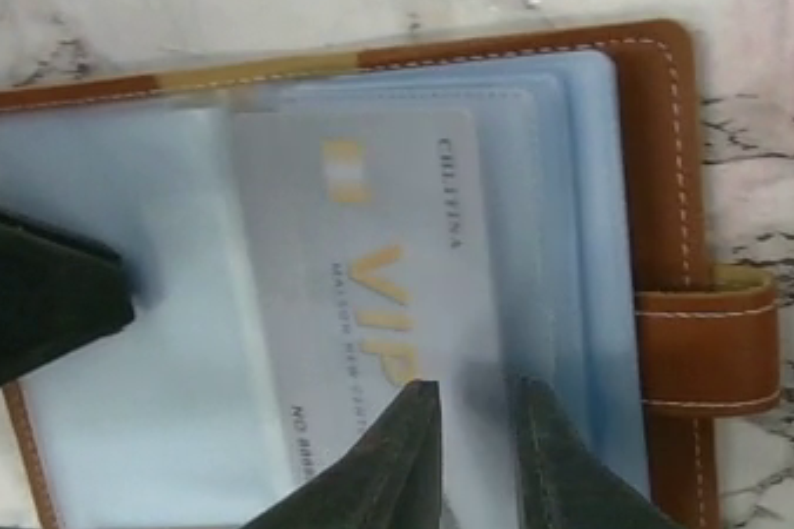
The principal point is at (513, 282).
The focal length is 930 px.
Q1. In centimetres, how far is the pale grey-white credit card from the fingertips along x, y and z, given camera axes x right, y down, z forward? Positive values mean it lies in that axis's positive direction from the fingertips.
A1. (-2.0, -3.2, 1.0)

